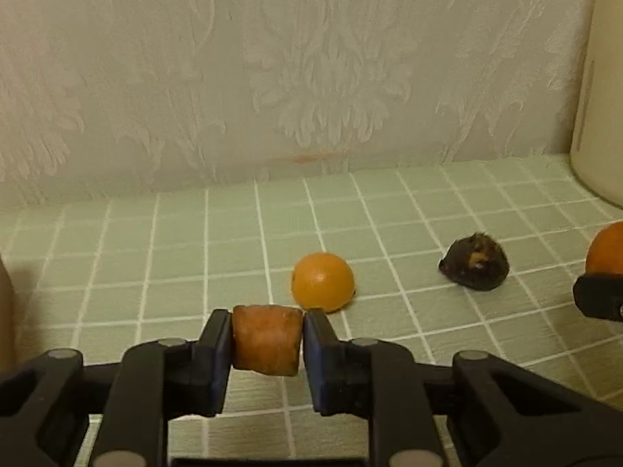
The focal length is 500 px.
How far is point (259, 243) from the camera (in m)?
0.33
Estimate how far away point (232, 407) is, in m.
0.22
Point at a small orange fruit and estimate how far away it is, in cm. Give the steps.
Position in the image: (321, 281)
Opposite edges: (291, 282), (354, 282)
Size in the image = 354 - 291 = 63 px
True size ~ 3.4 cm
Depth = focal length * true size / size in the image = 500 * 3.4 / 63 = 27.0 cm
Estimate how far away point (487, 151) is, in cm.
43.2
